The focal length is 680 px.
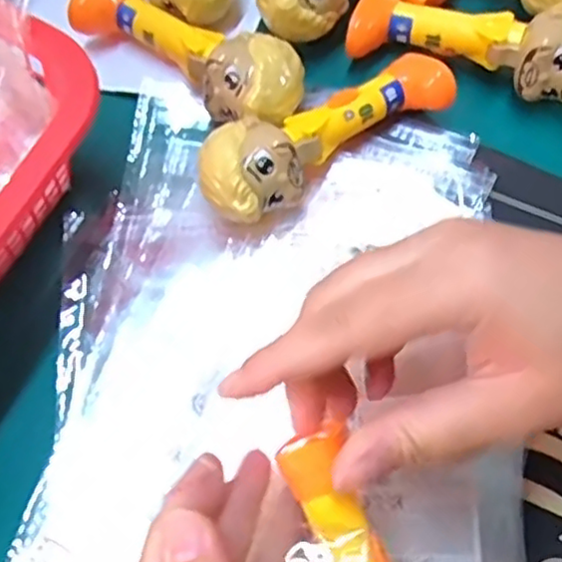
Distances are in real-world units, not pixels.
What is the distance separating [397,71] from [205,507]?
22.1 centimetres

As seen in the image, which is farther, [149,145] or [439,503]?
[149,145]

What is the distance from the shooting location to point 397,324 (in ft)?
0.628

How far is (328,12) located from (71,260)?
171mm

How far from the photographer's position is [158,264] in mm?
316

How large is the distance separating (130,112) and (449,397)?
0.227 metres

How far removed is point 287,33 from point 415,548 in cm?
24.2

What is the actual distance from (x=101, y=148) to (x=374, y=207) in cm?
13.8

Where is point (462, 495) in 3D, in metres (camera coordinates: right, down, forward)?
(0.074, 0.087, 0.270)

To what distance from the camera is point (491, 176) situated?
31.7 centimetres

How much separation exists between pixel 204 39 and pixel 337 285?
177 mm

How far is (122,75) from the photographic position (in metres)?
0.355

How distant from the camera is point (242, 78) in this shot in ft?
1.015

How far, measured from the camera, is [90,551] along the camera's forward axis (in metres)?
0.266

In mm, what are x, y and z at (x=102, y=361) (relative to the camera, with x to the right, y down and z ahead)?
(-79, 35, 298)

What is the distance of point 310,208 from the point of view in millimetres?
316

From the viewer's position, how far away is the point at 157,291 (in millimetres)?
311

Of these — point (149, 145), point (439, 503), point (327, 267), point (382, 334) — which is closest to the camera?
point (382, 334)

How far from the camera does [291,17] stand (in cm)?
32.7

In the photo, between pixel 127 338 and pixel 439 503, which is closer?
pixel 439 503

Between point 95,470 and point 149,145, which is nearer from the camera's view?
point 95,470

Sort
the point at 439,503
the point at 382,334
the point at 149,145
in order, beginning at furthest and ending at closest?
the point at 149,145 > the point at 439,503 > the point at 382,334

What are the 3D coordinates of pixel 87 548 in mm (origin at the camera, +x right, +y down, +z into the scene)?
(-77, 106, 266)
